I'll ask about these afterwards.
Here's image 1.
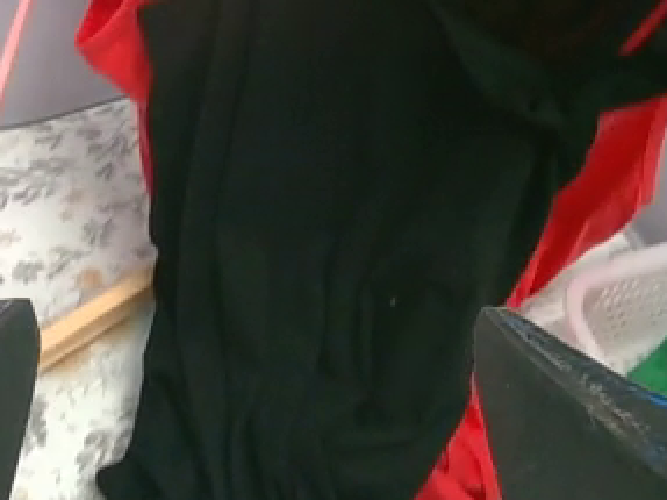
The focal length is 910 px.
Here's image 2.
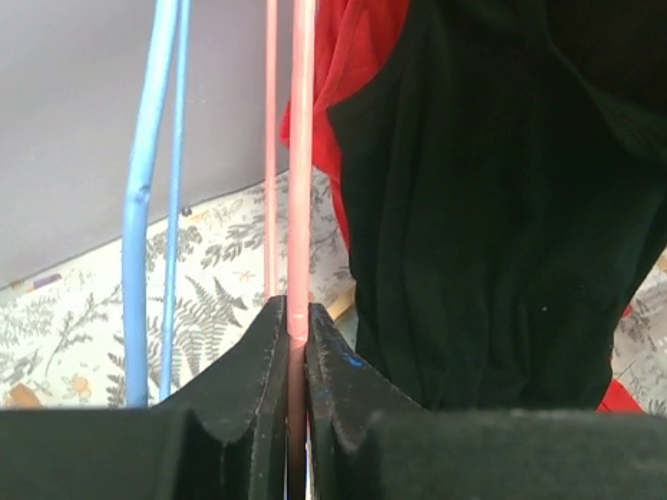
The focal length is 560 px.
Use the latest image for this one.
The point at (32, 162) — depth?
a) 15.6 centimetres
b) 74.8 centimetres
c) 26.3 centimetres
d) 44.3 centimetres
d
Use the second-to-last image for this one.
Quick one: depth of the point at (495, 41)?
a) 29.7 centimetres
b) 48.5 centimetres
b
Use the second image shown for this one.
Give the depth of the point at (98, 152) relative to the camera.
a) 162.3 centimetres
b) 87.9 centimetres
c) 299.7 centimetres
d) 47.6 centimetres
d
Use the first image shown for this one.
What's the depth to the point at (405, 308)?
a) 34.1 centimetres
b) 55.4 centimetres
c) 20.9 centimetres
b
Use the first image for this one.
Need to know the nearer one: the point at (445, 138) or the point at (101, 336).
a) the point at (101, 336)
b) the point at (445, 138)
b
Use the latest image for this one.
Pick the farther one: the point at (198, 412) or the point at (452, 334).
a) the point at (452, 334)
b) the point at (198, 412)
a
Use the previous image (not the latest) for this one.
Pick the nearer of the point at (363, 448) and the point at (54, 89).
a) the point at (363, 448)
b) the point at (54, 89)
a
